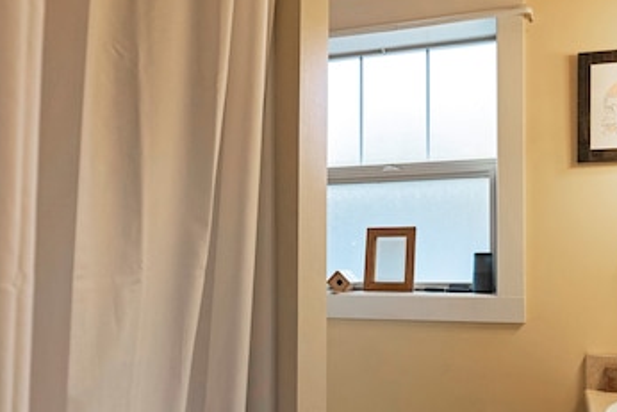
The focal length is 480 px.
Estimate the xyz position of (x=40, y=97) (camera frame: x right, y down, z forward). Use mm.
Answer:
(-286, -117, 626)

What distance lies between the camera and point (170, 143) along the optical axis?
75 centimetres

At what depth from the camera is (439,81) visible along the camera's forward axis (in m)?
1.91

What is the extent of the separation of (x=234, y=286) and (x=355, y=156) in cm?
132

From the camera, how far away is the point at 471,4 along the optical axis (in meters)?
1.73

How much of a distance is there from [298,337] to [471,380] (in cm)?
103

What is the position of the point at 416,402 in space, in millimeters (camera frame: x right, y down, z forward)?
(404, 730, 1666)

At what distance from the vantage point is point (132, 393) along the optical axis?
0.68m

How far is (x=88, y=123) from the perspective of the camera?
0.66 meters

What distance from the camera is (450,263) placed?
1.81m

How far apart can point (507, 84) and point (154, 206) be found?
1.36 meters

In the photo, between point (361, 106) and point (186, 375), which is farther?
point (361, 106)

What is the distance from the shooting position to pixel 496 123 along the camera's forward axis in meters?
1.68

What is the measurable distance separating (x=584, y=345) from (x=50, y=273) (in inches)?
59.2

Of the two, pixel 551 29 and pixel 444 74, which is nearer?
pixel 551 29

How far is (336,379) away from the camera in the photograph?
1830 mm

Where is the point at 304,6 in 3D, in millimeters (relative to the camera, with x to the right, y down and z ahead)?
(5, -354, 912)

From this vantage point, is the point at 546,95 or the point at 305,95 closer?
the point at 305,95

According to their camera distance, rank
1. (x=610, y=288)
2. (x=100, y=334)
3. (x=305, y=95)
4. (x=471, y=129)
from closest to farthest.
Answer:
(x=100, y=334) < (x=305, y=95) < (x=610, y=288) < (x=471, y=129)

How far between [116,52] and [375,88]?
4.81ft

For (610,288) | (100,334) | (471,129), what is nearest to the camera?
(100,334)

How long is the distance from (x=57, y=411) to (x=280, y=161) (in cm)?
49

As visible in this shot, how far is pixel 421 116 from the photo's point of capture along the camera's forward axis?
193 cm
